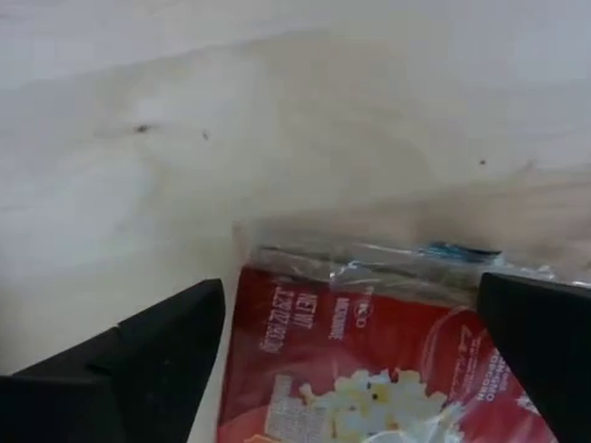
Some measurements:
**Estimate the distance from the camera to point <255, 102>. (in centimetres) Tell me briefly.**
Maybe 9.2cm.

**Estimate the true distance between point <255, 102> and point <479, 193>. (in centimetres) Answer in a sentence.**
My estimate is 5.9cm.

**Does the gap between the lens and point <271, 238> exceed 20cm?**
no

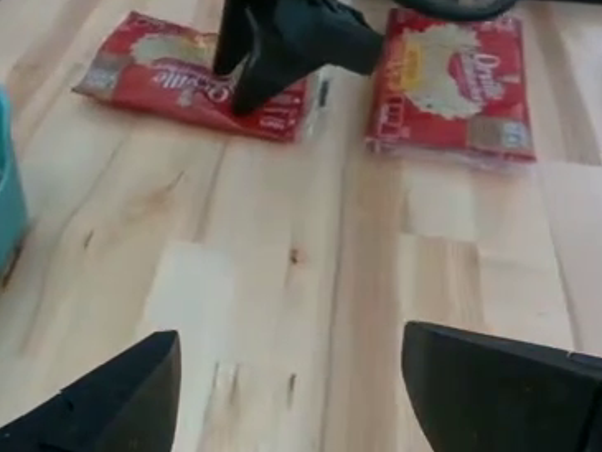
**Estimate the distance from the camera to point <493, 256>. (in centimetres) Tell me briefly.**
Maybe 31.9cm.

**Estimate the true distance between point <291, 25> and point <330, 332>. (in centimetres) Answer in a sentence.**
My estimate is 17.3cm.

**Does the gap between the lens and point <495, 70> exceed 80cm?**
no

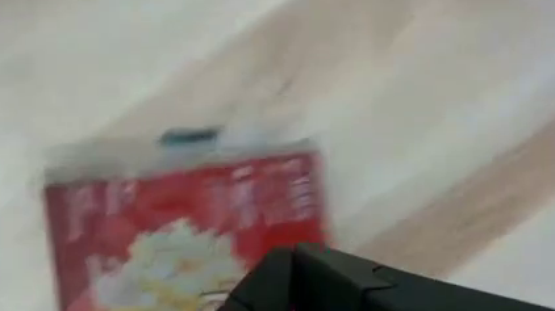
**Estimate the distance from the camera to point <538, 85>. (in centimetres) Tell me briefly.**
Maybe 18.8cm.

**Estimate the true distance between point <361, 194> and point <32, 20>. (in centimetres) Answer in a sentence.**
My estimate is 14.8cm.

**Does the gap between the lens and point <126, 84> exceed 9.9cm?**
yes

